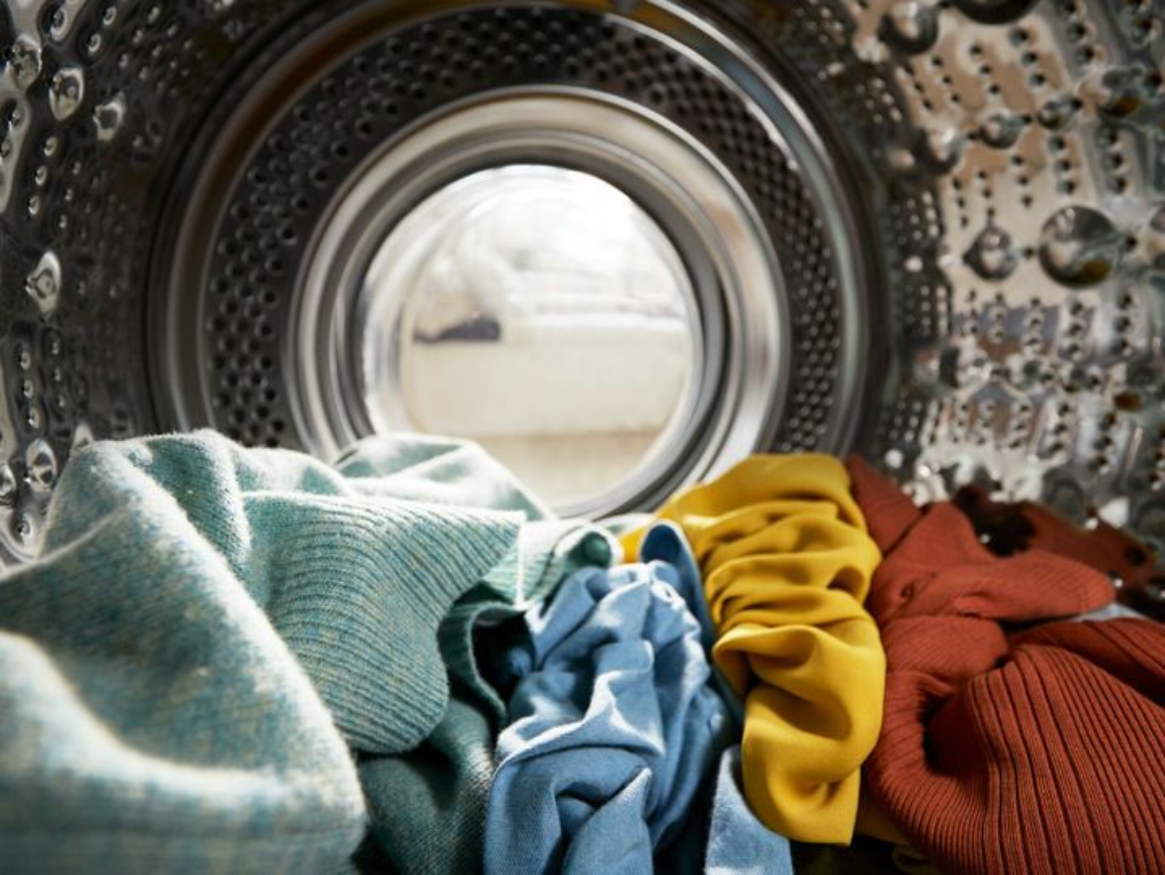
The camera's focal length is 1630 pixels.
1. How far off is the point at (529, 331) from whoever took this picture?
around 120.9 cm
2. If I drew a straight line from the yellow garment at (793, 631) to the circular door opening at (533, 329), how long would it be?
around 43.3 cm
3. Is the yellow garment further away from the camera than the circular door opening? Yes or no?
no
4. Straight-line distance, the point at (294, 60) to the point at (529, 331)?
around 27.4 cm
5. Could you estimate how far the point at (655, 414) is from the camera?
around 122.3 cm
6. How much extra distance from the camera does the point at (294, 60) have compared with the point at (185, 746)?
around 39.4 cm
7. Give an estimate of the distance between the point at (655, 414) and the point at (185, 746).
around 62.9 cm
